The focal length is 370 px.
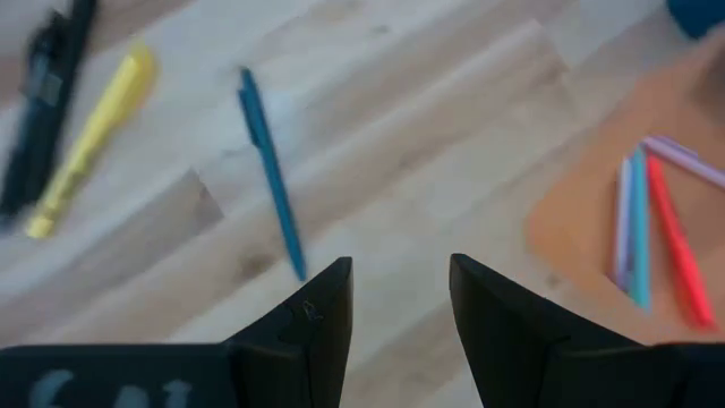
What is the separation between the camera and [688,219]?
0.276m

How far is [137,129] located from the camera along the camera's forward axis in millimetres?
235

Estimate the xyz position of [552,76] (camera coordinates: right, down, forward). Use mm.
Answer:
(137, -96, 267)

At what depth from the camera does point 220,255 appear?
239 millimetres

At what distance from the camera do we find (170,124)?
0.238 m

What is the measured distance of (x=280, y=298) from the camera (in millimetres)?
243

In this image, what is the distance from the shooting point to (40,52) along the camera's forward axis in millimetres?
224

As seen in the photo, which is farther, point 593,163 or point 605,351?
point 593,163

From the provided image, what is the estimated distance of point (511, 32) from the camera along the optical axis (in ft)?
0.868

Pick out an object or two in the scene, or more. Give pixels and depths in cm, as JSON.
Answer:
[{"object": "black pen", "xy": [47, 102], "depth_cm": 22.3}, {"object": "yellow pen", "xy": [92, 135], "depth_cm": 22.6}, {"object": "blue pen", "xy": [270, 170], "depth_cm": 24.2}]

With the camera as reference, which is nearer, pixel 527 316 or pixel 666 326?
pixel 527 316

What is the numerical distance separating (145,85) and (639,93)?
1.152ft

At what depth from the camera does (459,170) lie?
25.8cm

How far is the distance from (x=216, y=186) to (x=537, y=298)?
0.214 metres

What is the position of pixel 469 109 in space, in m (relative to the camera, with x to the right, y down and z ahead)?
(0.074, -0.070, 0.260)

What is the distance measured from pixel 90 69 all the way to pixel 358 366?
0.261 metres

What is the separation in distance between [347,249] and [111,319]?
0.513 feet

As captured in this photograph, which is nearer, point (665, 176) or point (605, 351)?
point (605, 351)
